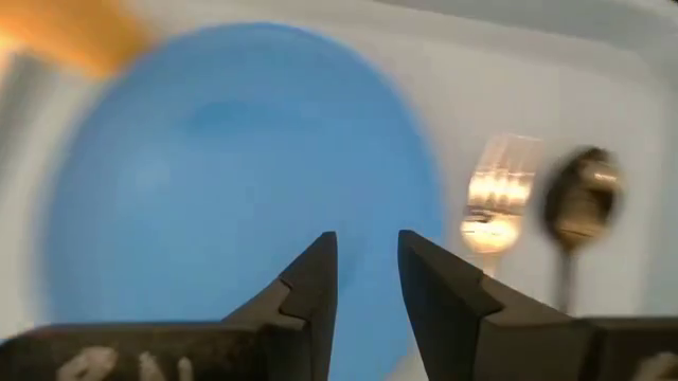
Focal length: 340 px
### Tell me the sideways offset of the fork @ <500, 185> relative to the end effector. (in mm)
Right: 78 mm.

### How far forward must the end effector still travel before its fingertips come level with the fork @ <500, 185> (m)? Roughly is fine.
About 0.08 m.

